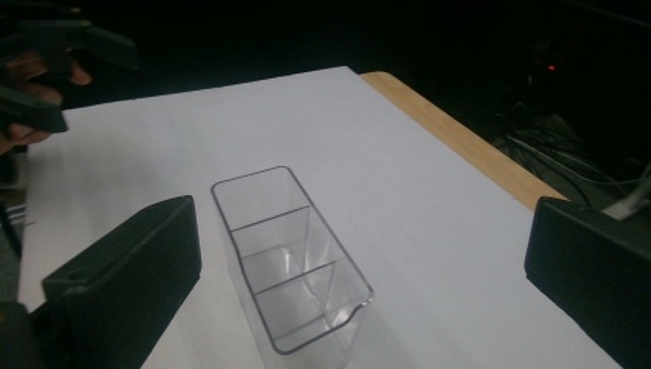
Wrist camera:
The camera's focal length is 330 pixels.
**Could you estimate how far the spot at 369,208 is from the camera in cm?**
38.7 cm

**Could you estimate how far the spot at 512,122 is from the camera in cm?**
194.2 cm

**Depth to the spot at 459,180, please. Measure in cm.**
44.2 cm

**Give the depth of the organiser at 287,262 relative to the camera. Measure in cm.**
32.2 cm

